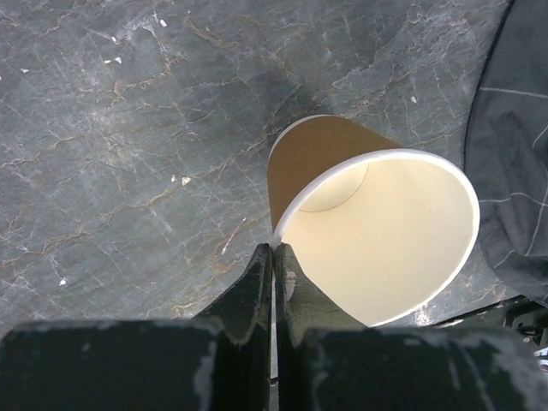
Q1. Work out how far the open cup at pixel <373, 232> is from the camera's viewpoint. Tell me briefly.
A1. Close to 20.2cm.

Q2. the depth at the spot at pixel <401, 91>? Tell me briefly.
A2. Estimated at 24.6cm.

Q3. How far back from the lens is the spot at pixel <256, 169>? Tell me briefly.
A3. Looks like 24.7cm.

Q4. How far is the spot at pixel <471, 289> from me, looking through this camera? Tell me briefly.
A4. About 34.9cm.

Q5. Check whether the spot at pixel <215, 176> lies at a greater depth than the spot at pixel <282, 176>.
A5. Yes

Q6. How far is the spot at pixel <431, 169> from me, looking through this camera? Tell me briefly.
A6. 15.5cm or so.

Q7. What is the distance between the camera and the spot at pixel <378, 225>? Answer in a sentence.
A7. The spot at pixel <378, 225> sits about 20.2cm away.

